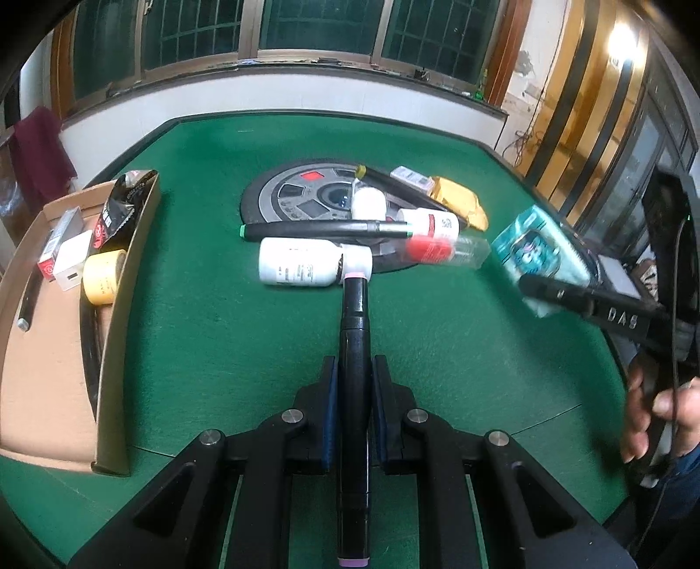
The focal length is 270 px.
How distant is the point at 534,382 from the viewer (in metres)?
0.174

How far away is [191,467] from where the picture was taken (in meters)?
0.052

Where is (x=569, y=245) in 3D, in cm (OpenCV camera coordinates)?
(16.5, -3.9, 15.1)

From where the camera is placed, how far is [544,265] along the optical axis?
175mm

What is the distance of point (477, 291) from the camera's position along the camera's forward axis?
0.747 feet

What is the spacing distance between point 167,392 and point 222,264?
0.367 ft

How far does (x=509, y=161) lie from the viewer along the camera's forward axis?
1283mm

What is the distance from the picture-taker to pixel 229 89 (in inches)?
34.41

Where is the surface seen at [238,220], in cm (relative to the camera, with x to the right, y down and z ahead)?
(-10.9, -7.5, 23.7)

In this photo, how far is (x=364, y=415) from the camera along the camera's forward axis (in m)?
0.105

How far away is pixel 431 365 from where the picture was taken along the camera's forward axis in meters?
0.174

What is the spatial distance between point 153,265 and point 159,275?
1.7 cm

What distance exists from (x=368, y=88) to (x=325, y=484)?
1.389 meters

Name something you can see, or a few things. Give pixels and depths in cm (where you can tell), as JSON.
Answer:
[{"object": "yellow tape roll", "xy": [103, 276]}, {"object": "grey weight plate", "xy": [306, 196], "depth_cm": 27.7}, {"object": "white bottle", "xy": [302, 266], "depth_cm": 17.3}, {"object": "clear red-filled tube", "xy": [442, 249]}, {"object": "cardboard box", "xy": [47, 350]}]

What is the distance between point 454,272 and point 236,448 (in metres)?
0.227

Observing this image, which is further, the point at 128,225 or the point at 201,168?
the point at 201,168

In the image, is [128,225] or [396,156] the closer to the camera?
[128,225]

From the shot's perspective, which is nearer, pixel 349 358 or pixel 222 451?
pixel 222 451
